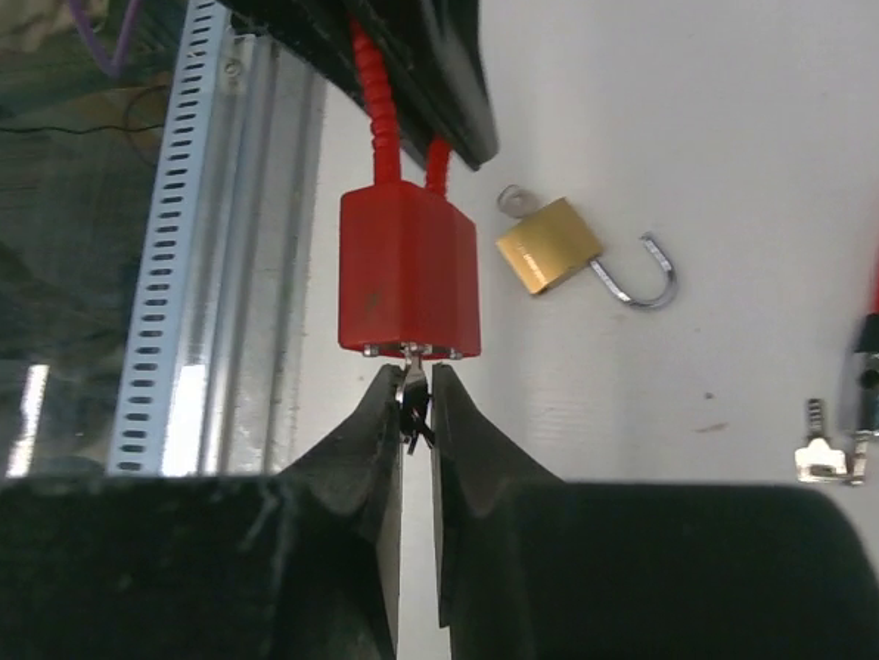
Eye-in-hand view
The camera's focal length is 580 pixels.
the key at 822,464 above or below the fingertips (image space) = below
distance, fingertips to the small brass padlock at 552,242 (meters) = 0.194
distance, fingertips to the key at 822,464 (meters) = 0.238
